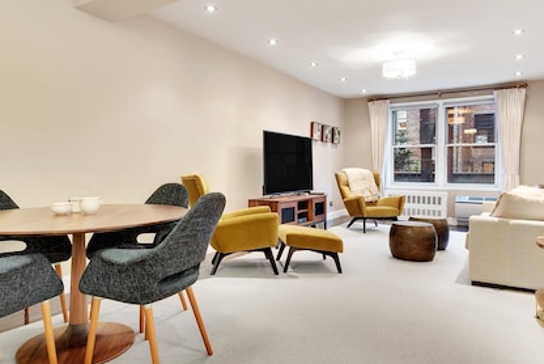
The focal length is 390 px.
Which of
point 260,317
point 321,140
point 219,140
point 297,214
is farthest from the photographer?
point 321,140

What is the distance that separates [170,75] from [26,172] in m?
1.82

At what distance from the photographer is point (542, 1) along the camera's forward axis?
3662 millimetres

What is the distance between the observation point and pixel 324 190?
7.74 m

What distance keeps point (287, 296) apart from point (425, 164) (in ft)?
19.5

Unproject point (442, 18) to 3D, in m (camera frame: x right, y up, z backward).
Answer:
(1.74, 1.68, -4.04)

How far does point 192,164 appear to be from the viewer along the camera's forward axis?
14.6ft

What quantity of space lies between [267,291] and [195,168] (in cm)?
184

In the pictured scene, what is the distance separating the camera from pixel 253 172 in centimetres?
555

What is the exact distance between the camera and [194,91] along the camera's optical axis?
4456 mm

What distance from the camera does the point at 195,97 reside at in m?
4.48

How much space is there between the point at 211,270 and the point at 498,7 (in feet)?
12.3

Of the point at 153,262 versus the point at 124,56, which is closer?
the point at 153,262

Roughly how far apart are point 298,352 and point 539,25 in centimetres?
429

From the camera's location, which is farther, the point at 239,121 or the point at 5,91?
the point at 239,121

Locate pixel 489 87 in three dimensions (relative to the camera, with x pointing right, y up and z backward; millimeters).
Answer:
(3980, 1751, -7323)

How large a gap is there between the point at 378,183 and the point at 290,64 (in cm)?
283

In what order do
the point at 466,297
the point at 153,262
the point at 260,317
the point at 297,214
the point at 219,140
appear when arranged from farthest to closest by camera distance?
1. the point at 297,214
2. the point at 219,140
3. the point at 466,297
4. the point at 260,317
5. the point at 153,262

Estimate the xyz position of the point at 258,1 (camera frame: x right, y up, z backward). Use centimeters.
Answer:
(-13, 169, -359)

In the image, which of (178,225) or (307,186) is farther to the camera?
(307,186)

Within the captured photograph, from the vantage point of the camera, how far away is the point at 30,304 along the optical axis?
1.67 m

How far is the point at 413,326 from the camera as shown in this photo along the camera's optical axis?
2600 millimetres

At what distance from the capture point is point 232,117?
5099mm
